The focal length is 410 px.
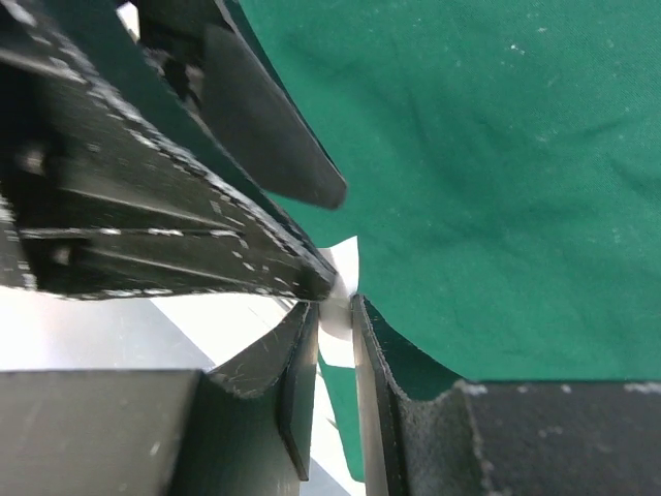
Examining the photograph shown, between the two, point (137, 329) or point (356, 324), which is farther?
point (137, 329)

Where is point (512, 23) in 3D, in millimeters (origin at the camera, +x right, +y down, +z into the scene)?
(88, -116, 202)

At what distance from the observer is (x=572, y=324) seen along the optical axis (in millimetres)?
230

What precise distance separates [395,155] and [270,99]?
0.128 meters

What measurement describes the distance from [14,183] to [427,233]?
0.676 feet

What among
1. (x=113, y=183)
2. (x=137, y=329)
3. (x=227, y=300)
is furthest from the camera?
(x=137, y=329)

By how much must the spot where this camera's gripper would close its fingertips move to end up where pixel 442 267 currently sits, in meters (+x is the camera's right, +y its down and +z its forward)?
(0.066, -0.010, 0.103)

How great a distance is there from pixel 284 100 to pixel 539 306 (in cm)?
18.7

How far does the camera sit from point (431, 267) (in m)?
0.255

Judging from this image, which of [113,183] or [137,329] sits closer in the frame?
[113,183]

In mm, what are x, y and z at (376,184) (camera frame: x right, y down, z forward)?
(24, -44, 255)

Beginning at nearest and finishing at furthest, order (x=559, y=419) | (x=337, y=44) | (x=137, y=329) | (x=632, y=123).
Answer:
1. (x=559, y=419)
2. (x=632, y=123)
3. (x=337, y=44)
4. (x=137, y=329)

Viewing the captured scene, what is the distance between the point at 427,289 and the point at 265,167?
5.90 inches

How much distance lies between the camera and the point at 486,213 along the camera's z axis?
0.762 feet

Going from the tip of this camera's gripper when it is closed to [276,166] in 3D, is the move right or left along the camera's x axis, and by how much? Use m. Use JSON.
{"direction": "left", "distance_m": 0.021}

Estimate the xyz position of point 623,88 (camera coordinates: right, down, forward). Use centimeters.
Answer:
(13.5, -7.9, 19.1)

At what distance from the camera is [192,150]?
0.087 metres

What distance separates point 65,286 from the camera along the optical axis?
0.107 m

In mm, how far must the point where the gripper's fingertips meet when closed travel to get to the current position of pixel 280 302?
174

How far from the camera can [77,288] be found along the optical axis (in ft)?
0.354

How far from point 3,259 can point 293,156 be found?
8.8 centimetres

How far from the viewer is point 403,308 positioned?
0.890 feet

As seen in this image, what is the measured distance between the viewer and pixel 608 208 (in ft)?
0.677

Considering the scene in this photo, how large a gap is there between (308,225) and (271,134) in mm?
146

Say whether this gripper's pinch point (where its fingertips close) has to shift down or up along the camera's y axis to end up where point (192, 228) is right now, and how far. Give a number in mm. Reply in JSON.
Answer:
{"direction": "up", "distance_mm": 24}

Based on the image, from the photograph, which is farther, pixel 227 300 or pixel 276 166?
pixel 227 300

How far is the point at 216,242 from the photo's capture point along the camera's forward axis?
0.108 metres
